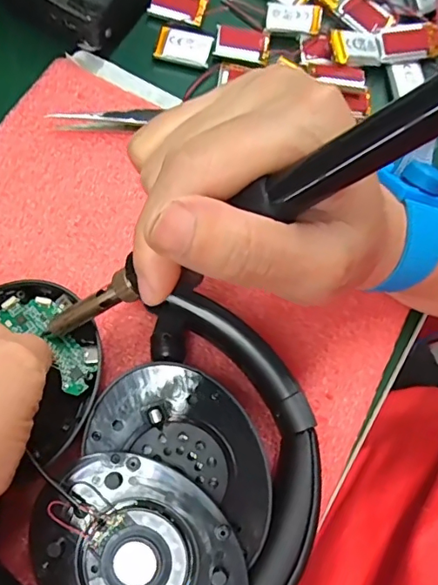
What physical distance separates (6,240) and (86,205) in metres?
0.04

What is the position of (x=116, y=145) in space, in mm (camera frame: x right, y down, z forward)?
(-54, -75, 272)

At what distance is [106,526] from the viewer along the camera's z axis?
18.1 centimetres

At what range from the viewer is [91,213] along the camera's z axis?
0.26m

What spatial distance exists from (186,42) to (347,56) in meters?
0.09

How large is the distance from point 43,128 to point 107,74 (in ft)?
0.18

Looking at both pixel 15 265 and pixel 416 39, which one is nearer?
pixel 15 265

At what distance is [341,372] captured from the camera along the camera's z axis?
24.8 cm

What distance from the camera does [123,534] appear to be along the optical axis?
0.18 metres

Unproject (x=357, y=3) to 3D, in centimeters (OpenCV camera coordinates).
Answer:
(7.8, -16.5, 32.0)

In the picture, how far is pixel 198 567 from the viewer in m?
0.18

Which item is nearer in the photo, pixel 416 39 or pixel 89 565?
pixel 89 565

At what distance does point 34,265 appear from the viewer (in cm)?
24.6

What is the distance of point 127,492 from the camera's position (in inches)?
7.34

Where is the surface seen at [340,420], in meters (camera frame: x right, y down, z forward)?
(0.056, 0.061, 0.239)

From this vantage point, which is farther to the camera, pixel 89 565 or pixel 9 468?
pixel 89 565

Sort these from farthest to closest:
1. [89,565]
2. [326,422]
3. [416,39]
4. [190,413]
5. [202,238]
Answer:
[416,39] > [326,422] > [190,413] > [89,565] > [202,238]

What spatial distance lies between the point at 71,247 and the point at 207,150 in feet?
0.42

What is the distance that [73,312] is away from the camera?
0.653 feet

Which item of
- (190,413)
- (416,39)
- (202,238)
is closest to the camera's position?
(202,238)

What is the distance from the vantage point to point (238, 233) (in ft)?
0.45

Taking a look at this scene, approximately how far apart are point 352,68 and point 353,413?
0.619 ft

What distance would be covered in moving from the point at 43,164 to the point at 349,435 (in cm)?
20.2
